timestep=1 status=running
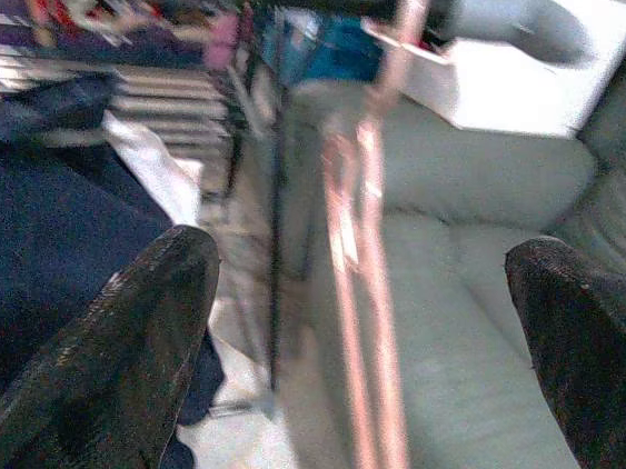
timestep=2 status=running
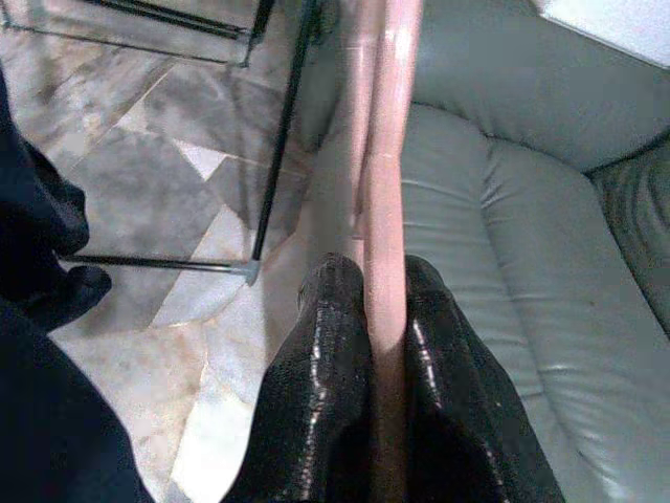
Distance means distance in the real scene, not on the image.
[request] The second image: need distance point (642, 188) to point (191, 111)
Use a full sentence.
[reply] The vector from point (642, 188) to point (191, 111) has a length of 94.1 cm.
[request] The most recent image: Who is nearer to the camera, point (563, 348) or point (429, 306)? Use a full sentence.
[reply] Out of point (563, 348) and point (429, 306), closest to the camera is point (429, 306).
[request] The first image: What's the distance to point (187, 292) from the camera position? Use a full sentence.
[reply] Seen from the camera, point (187, 292) lies at a depth of 8.4 cm.
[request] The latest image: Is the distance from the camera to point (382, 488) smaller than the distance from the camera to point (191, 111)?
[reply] yes
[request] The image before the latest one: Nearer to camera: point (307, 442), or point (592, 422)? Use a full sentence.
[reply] Between point (307, 442) and point (592, 422), the one that comes first in depth is point (592, 422).
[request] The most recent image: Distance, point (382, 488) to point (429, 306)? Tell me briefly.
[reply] The distance separating point (382, 488) and point (429, 306) is roughly 2.9 cm.
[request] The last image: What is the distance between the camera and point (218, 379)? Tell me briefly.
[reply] The depth of point (218, 379) is 74.3 cm.
